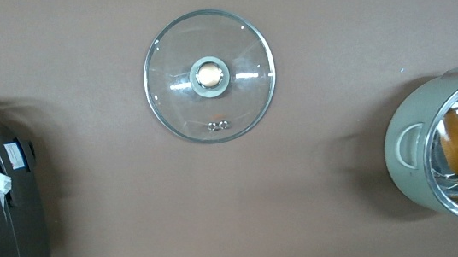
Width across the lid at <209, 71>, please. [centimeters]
I'd say 24.2 centimeters.
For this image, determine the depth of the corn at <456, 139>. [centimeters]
It's roughly 56.1 centimeters from the lens.
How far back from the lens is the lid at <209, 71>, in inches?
The camera is 22.4 inches from the lid at <209, 71>.
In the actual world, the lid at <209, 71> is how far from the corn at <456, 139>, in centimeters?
Approximately 43.8 centimeters.
